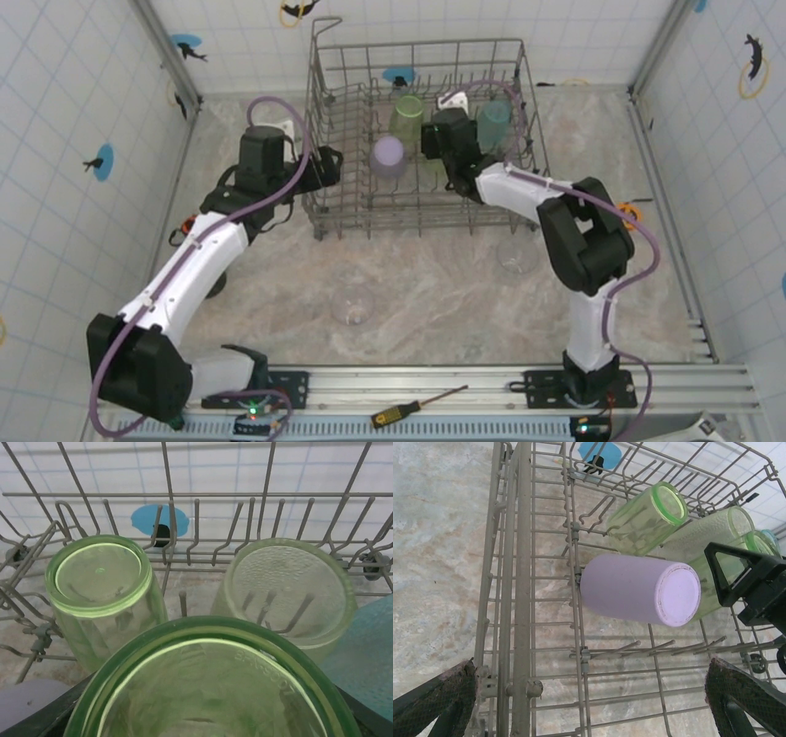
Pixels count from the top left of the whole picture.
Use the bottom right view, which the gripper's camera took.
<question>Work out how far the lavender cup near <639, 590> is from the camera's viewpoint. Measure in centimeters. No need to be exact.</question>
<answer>23 centimeters</answer>
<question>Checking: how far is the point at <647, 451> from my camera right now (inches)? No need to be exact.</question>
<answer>19 inches</answer>
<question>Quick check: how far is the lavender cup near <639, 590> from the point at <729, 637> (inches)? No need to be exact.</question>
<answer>13 inches</answer>
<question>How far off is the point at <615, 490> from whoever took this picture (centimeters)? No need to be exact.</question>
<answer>49 centimeters</answer>
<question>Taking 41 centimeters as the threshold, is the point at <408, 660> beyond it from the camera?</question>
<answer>nope</answer>
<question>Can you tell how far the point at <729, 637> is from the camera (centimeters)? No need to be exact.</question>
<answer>46 centimeters</answer>
